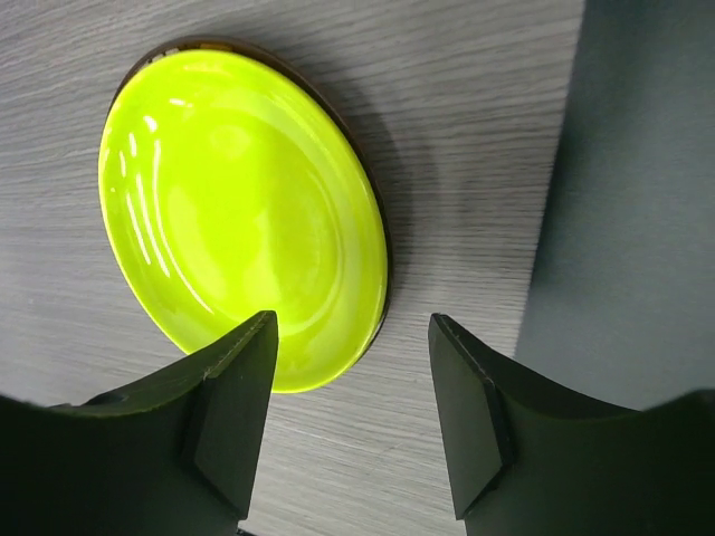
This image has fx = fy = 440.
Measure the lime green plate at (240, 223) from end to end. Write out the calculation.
True size ≈ 14.7 cm
Edges: (160, 55), (324, 383)
Apparent size = sqrt((324 - 160)^2 + (383 - 55)^2) = 367 px
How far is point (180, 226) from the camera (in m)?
0.212
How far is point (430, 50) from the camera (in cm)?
14.6
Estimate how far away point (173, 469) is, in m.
0.068
